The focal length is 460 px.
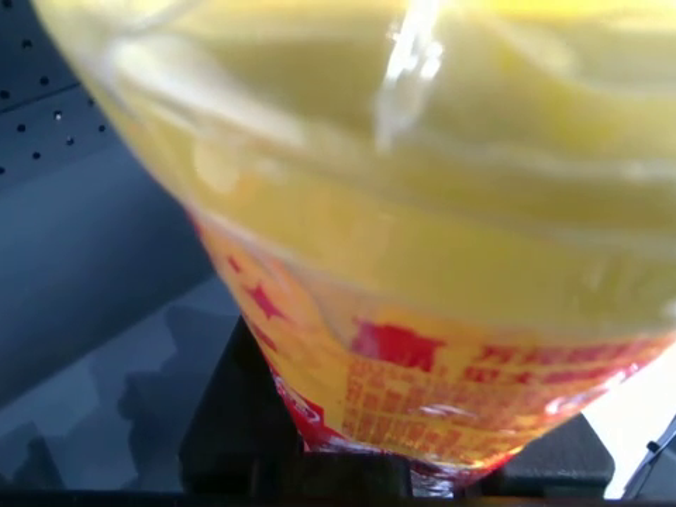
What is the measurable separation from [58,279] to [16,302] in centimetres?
2.5

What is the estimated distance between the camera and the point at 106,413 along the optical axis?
9.37 inches

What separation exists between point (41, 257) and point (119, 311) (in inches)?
2.63

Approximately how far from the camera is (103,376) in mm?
248

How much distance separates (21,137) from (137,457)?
0.23 m

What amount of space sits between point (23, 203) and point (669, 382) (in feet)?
2.00

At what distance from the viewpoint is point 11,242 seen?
0.29 meters

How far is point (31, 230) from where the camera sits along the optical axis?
29.6cm

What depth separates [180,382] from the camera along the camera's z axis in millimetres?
254

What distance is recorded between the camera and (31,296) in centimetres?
26.9

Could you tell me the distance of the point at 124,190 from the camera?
32.7cm

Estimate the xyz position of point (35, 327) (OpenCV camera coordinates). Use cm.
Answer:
(-17.4, 4.3, 25.9)

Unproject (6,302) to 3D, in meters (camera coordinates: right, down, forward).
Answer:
(-0.196, 0.029, 0.265)

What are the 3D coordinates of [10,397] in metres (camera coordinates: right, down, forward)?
(-0.172, 0.076, 0.235)

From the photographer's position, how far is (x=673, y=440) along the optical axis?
0.42m

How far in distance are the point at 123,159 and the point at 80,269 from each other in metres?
0.10

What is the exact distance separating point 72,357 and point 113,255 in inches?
2.77

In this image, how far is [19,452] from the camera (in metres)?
0.22
